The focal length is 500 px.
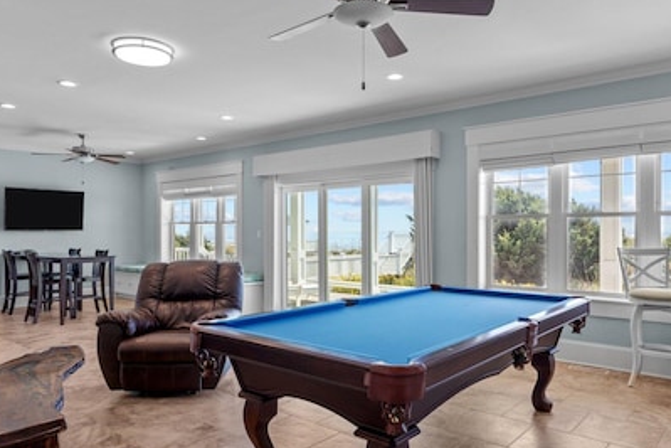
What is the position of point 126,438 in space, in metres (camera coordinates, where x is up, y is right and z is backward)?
(-1.32, -1.27, -3.08)

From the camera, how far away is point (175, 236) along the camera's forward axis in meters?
9.58

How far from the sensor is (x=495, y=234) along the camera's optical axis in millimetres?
5343

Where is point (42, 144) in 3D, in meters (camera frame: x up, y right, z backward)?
(1.28, -4.70, -8.25)

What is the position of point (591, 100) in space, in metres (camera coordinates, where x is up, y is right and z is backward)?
(1.15, 2.39, -4.63)

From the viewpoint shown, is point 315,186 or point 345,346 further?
point 315,186

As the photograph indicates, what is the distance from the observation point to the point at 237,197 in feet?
26.3

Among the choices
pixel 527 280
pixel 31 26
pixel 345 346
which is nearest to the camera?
pixel 345 346

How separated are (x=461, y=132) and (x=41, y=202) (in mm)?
7357

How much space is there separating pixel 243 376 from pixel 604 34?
345cm

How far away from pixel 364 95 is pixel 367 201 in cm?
156

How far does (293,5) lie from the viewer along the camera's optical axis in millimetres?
3226

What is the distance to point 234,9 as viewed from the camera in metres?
3.30

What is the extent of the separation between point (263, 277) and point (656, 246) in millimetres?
5077

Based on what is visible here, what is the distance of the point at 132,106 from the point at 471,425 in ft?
16.4

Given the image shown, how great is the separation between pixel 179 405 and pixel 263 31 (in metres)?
2.78

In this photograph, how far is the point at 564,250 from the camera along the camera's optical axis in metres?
4.86

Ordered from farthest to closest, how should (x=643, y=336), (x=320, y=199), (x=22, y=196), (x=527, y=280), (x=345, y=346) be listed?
(x=22, y=196), (x=320, y=199), (x=527, y=280), (x=643, y=336), (x=345, y=346)

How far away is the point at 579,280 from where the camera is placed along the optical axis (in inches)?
189

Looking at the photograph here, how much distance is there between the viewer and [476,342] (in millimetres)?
2049

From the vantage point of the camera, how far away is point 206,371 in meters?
2.38

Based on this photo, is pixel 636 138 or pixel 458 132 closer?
pixel 636 138

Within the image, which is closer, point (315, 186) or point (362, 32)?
point (362, 32)
